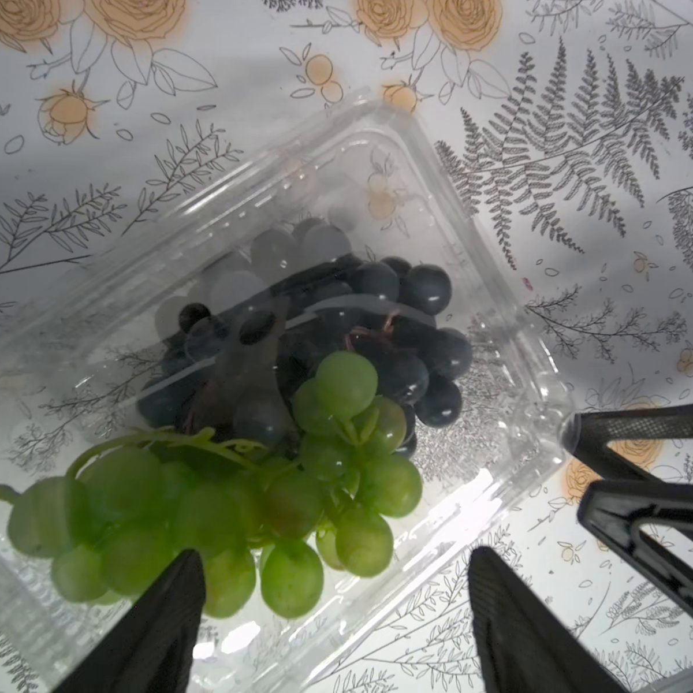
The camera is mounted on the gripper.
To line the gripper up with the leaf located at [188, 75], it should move 5.9 cm left and 10.8 cm up.
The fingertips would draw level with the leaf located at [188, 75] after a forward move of 12.9 cm.
